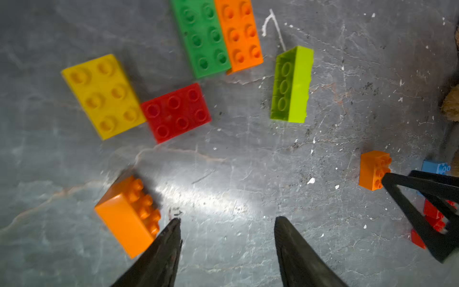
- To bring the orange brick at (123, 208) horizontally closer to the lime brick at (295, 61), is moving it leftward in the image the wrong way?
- Yes
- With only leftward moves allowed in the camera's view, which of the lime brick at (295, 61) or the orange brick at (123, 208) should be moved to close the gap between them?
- The lime brick
